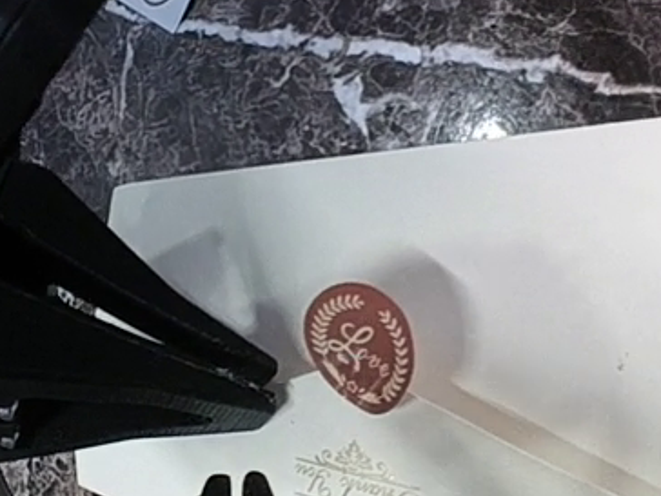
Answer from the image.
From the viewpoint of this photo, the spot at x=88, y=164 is 8.9 inches away.
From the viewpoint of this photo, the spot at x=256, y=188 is 7.0 inches away.
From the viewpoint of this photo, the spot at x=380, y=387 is 5.2 inches away.
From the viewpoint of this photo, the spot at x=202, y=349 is 5.6 inches away.
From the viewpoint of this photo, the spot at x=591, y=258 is 4.9 inches away.
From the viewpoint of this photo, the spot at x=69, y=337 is 4.5 inches away.
